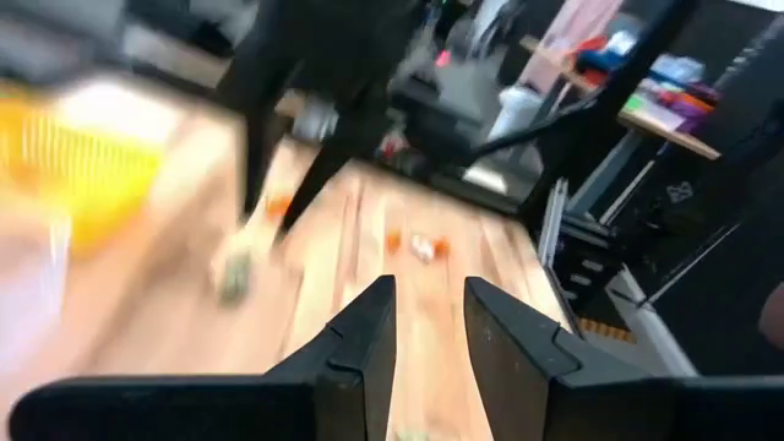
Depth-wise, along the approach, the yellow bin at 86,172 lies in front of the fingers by 29.0 cm.
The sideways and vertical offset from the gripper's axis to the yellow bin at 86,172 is 32.1 cm to the left and 3.0 cm down.
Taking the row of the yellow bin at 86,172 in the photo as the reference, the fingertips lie below it.
